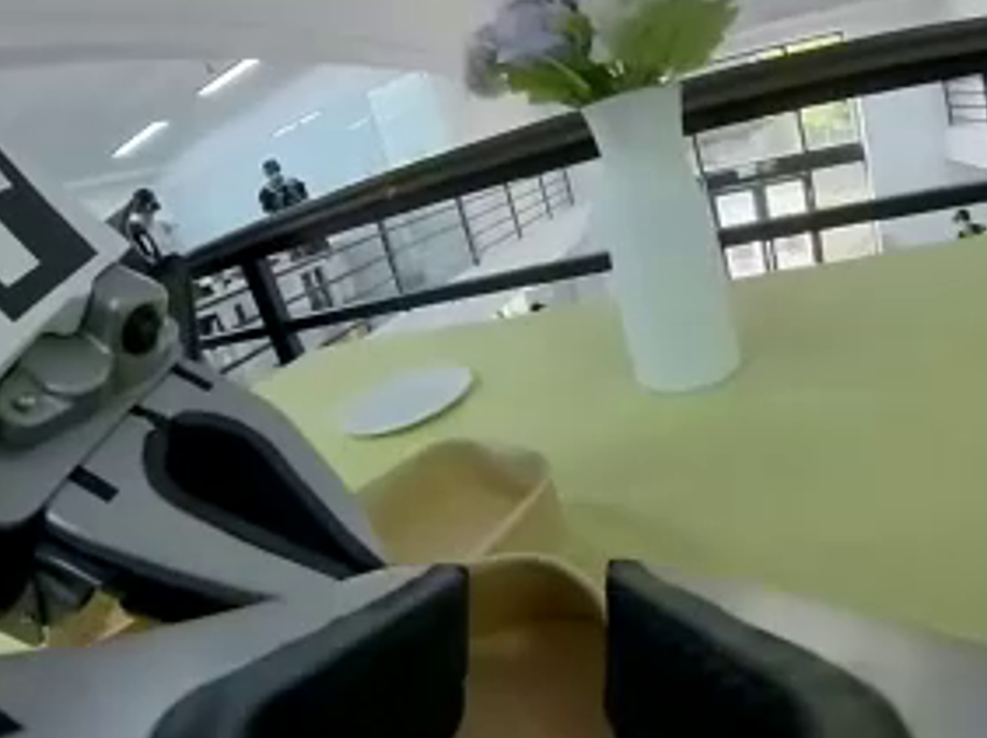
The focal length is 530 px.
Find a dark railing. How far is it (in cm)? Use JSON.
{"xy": [278, 239], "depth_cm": 101.6}
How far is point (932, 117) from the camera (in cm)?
455.8
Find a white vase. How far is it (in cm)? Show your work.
Location: (666, 271)
Edge pixels: (611, 252), (717, 228)
Size in pixels = sqrt((717 - 611)^2 + (252 - 228)^2) = 109 px
Actual size ≈ 8.6 cm
Distance = focal length * actual size / size in pixels = 530 * 8.6 / 109 = 41.8 cm
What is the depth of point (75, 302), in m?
0.13
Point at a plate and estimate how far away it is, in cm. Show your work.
Location: (418, 396)
Edge pixels: (340, 426), (470, 374)
Size in pixels = sqrt((470 - 340)^2 + (426 - 374)^2) = 140 px
Actual size ≈ 14.6 cm
Distance = focal length * actual size / size in pixels = 530 * 14.6 / 140 = 55.3 cm
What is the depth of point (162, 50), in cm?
241.3
